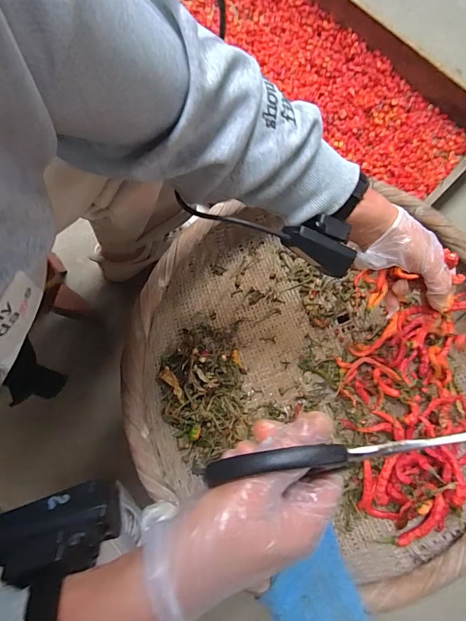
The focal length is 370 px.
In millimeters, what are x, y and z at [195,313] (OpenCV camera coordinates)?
(-53, 4, 566)

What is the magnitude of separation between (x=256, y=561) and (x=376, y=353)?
0.410m

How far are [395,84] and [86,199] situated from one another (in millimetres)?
686

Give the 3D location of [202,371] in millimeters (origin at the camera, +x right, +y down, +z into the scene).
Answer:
(-38, 83, 515)

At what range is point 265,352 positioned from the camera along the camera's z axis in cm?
55.6

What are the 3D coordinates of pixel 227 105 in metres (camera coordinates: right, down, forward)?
(-0.002, -0.145, 0.259)

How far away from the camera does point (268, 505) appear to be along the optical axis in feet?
0.658

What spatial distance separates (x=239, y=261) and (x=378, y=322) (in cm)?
24.0

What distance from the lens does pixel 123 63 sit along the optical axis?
0.189 meters

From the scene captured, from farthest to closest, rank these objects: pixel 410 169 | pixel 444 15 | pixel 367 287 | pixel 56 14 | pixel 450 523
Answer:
1. pixel 444 15
2. pixel 410 169
3. pixel 367 287
4. pixel 450 523
5. pixel 56 14

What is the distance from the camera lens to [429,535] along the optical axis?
1.496 feet

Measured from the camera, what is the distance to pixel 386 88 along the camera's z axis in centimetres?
72.2

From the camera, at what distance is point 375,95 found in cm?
72.3

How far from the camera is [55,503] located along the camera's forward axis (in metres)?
0.232

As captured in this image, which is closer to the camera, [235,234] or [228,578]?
[228,578]

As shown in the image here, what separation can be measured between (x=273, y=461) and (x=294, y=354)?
0.357 m

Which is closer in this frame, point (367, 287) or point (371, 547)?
point (371, 547)

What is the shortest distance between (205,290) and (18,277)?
370 millimetres

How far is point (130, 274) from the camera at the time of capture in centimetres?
72.0

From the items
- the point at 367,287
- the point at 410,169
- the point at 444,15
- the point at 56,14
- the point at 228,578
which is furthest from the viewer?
the point at 444,15

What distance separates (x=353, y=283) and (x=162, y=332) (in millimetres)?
302

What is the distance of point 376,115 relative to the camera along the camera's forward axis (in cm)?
71.9

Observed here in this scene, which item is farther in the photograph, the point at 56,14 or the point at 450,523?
the point at 450,523
